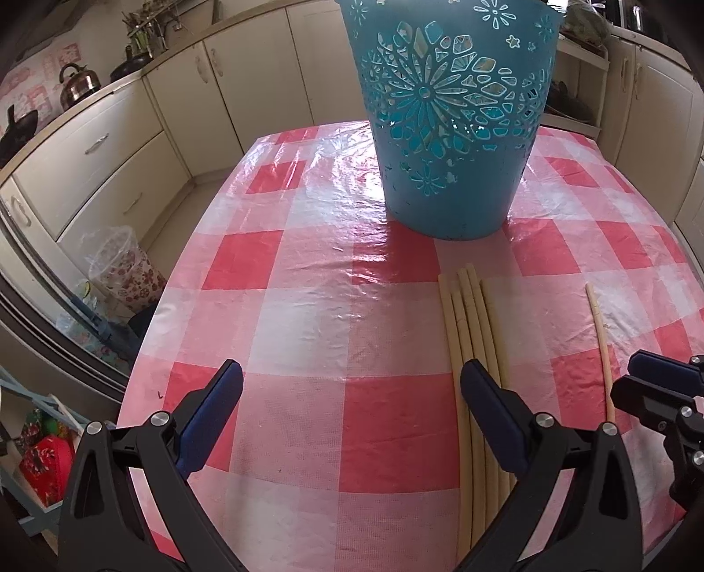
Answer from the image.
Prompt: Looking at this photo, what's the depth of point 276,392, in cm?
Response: 12.7 centimetres

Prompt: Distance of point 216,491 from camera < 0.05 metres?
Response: no

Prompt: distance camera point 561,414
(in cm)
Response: 9.4 centimetres

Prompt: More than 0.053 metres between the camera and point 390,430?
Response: yes

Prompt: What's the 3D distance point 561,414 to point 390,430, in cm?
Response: 9.0 centimetres

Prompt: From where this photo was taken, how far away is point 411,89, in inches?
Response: 4.0 inches

